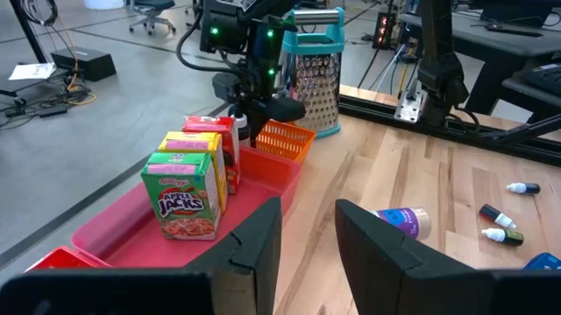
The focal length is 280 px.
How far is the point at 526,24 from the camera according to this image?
0.913 metres

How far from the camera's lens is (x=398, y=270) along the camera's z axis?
2.37 inches

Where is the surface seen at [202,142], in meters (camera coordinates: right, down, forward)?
(-0.104, -0.024, 0.365)

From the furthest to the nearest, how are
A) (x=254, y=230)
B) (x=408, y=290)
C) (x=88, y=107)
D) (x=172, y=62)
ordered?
(x=172, y=62), (x=88, y=107), (x=254, y=230), (x=408, y=290)

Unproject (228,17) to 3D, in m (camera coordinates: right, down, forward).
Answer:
(-0.079, -0.209, 0.410)

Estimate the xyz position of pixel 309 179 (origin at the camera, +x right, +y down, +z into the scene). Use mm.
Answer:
(48, 35, 509)

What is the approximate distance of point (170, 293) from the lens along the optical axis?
0.117 feet

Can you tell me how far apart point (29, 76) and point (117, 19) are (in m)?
2.719

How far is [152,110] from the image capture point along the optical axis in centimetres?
241.2

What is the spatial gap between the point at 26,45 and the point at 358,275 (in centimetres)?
474.1

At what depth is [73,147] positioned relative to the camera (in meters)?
1.976

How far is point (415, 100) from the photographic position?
708 mm

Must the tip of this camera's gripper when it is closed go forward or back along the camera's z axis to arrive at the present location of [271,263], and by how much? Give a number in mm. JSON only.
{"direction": "back", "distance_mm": 30}

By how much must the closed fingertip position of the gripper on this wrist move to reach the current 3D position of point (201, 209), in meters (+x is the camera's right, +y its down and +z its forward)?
(-0.113, 0.043, 0.248)

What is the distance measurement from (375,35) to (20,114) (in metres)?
3.934

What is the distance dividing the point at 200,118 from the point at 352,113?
40.4 cm

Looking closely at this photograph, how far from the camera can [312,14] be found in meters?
0.504

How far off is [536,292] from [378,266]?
0.037 m

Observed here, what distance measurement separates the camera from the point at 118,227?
37.5cm

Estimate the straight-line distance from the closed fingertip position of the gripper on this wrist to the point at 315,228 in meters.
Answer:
0.324

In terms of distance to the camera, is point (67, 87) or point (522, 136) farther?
point (67, 87)

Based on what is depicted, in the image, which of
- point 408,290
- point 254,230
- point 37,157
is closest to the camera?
point 408,290

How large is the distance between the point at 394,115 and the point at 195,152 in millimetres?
490

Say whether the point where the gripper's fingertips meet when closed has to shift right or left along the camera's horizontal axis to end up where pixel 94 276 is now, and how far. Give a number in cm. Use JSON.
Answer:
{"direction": "left", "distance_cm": 3.4}

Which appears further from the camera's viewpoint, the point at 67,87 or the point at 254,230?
the point at 67,87

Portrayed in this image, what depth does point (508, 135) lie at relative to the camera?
57.9cm
